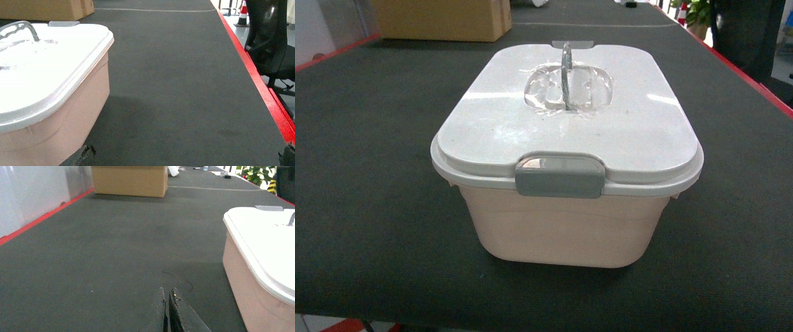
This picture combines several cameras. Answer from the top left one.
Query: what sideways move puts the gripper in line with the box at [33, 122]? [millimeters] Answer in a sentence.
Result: Seen from the wrist camera, the box at [33, 122] is offset from the fingertips by 148 mm to the left.
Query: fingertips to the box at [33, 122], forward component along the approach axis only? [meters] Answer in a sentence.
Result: The remaining forward travel before the fingers are even with the box at [33, 122] is 0.119 m.
